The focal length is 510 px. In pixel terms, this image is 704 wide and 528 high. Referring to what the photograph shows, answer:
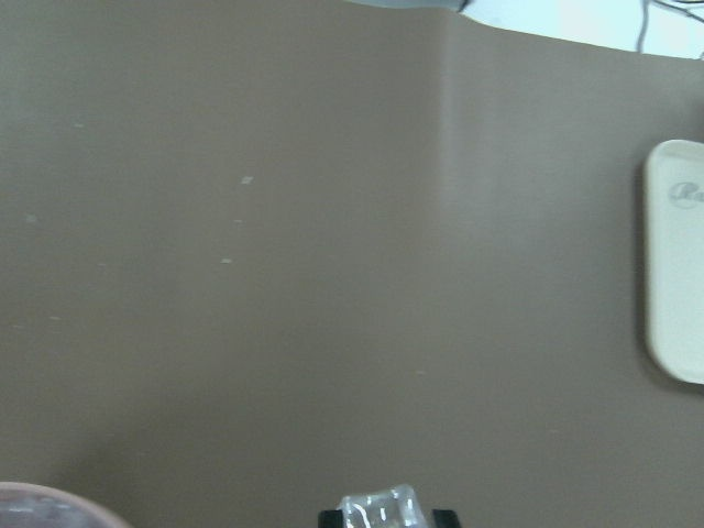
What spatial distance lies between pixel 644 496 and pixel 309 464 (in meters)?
0.266

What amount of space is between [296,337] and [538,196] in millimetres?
252

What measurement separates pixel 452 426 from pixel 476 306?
0.098 meters

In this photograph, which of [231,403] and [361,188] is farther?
[361,188]

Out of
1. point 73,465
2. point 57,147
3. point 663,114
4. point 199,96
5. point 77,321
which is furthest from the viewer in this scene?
point 663,114

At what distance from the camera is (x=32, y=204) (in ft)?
1.249

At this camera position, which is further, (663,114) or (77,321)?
(663,114)

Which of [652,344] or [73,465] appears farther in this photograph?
[652,344]

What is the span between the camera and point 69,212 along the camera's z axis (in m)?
0.384

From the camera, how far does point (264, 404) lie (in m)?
0.370

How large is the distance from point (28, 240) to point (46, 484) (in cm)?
17.1

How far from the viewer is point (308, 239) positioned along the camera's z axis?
41.2 centimetres

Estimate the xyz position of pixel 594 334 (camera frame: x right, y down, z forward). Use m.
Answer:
(0.205, 0.058, 0.434)

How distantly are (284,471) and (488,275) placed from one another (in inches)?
8.84

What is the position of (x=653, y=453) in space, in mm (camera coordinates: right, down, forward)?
(244, 152, 413)

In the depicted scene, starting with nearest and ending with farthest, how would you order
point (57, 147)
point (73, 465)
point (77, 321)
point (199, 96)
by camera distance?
point (73, 465) → point (77, 321) → point (57, 147) → point (199, 96)

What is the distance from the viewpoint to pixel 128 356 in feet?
1.188

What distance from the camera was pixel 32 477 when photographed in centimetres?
33.0

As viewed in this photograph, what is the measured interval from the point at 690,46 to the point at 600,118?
0.337m

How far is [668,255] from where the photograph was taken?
0.469 metres

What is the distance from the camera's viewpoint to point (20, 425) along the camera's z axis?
13.28 inches

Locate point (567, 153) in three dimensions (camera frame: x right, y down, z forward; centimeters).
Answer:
(20.1, -10.7, 48.1)

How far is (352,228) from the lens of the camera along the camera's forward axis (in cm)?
42.2
